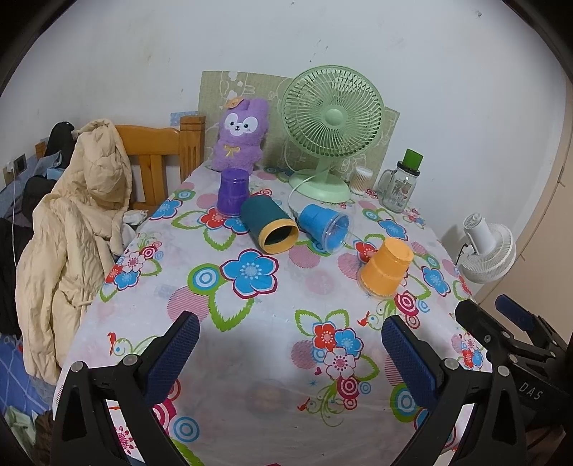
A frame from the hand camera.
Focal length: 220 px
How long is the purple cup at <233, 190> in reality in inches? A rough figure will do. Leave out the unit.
4
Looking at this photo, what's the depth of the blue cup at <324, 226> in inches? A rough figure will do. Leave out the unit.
14
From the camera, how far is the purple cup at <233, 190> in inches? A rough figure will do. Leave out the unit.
15
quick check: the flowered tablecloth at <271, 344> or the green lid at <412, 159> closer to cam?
flowered tablecloth
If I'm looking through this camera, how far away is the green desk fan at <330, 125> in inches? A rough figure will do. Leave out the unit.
15
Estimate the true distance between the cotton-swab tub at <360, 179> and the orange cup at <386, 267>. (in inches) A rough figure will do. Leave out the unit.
15
